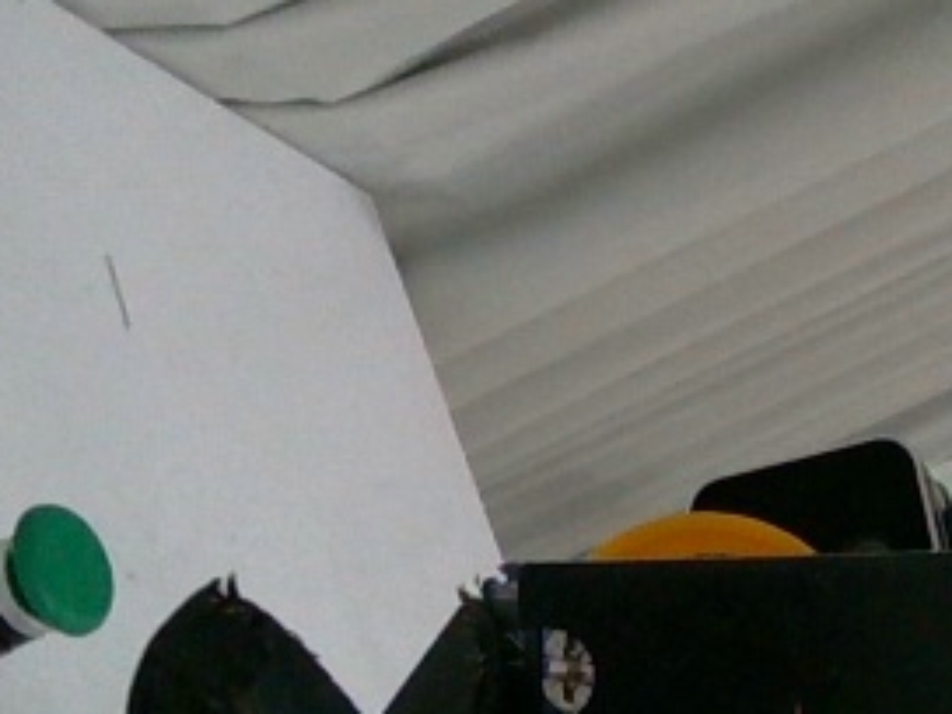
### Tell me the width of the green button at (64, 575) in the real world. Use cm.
3.5

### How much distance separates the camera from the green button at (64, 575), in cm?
38.3

